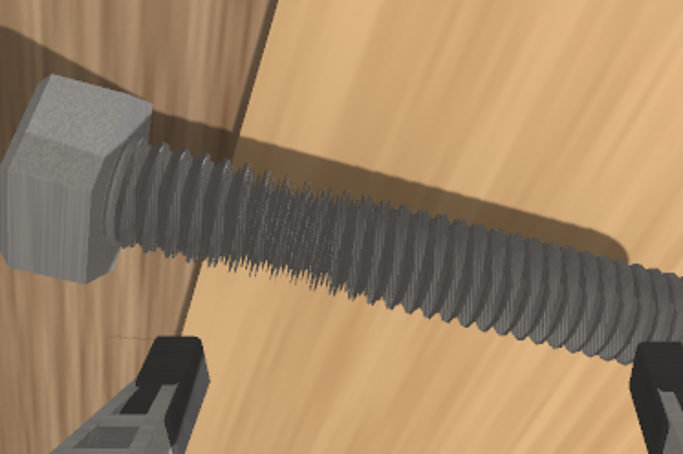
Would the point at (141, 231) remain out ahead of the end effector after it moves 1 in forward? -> no
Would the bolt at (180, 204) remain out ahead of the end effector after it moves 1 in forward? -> no
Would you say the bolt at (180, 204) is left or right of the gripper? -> left
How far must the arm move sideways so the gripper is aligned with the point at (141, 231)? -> left by 0.046 m
